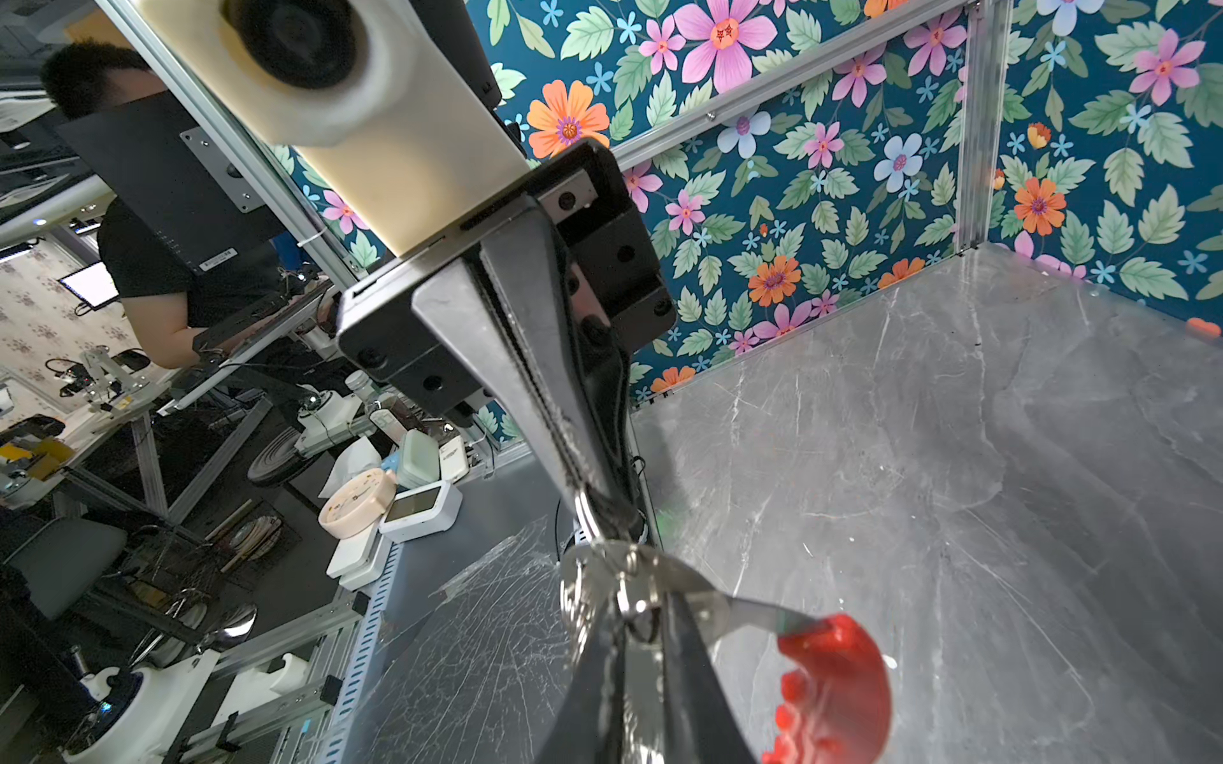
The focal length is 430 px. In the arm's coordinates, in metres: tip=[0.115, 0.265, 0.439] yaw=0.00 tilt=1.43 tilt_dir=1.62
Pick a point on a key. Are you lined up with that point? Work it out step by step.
Key: at (639, 605)
Spot straight below the gripper: below the picture
Error right in the picture ≈ 0.005 m
Error up in the picture ≈ -0.005 m, ignoring height (the point only appears above the landing spot because of the viewpoint)
Picture right, in the arm's axes = (cos(yaw), sin(yaw)) = (cos(0.00), sin(0.00)) = (1.000, 0.000)
Picture up, in the arm's axes = (-sin(yaw), cos(yaw)) = (0.000, 1.000)
Move = error right × picture right + error up × picture up = 0.005 × (1.000, 0.000) + (-0.005) × (0.000, 1.000) = (0.005, -0.005) m
Target = tip + move = (0.115, 0.265) + (0.005, -0.005) = (0.120, 0.260) m
Length of the move = √(0.005² + (-0.005)²) = 0.007 m
Lined up (within 0.02 m)? 0.007 < 0.02, so yes
